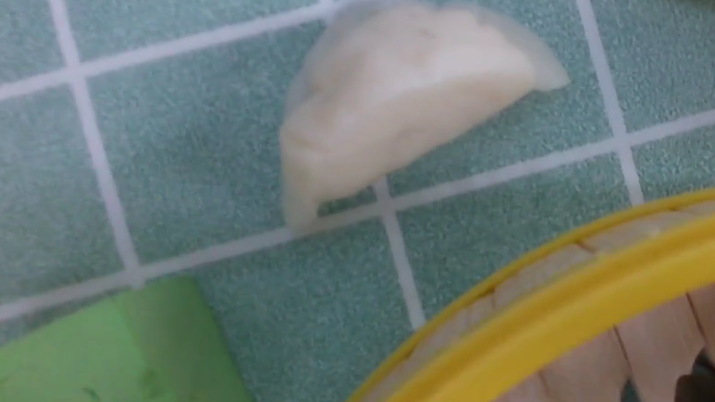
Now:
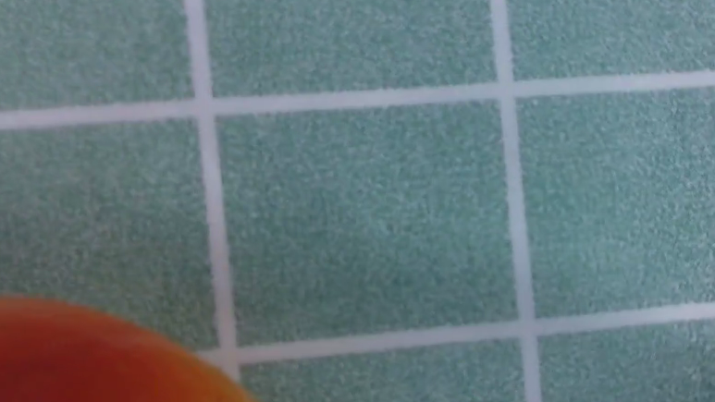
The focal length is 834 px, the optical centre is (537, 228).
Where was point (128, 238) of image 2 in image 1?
out of view
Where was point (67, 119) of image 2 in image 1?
out of view
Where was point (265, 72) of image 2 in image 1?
out of view
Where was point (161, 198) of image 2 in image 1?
out of view
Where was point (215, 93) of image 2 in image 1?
out of view
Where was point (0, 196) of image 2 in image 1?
out of view
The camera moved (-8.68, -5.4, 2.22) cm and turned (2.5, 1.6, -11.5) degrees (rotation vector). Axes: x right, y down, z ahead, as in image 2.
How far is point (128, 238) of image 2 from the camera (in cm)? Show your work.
In image 1: out of view, so can't triangulate
Estimated depth: about 13.2 cm
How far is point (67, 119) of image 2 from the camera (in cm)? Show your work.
In image 1: out of view, so can't triangulate
Estimated depth: about 13.1 cm
